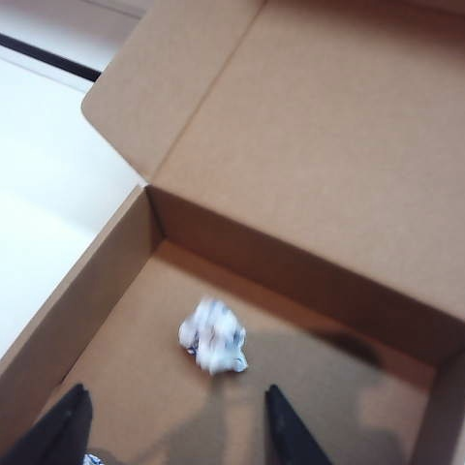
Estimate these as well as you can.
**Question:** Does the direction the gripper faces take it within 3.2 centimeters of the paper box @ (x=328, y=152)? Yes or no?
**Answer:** no

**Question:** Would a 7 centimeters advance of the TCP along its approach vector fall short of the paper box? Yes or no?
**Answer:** yes

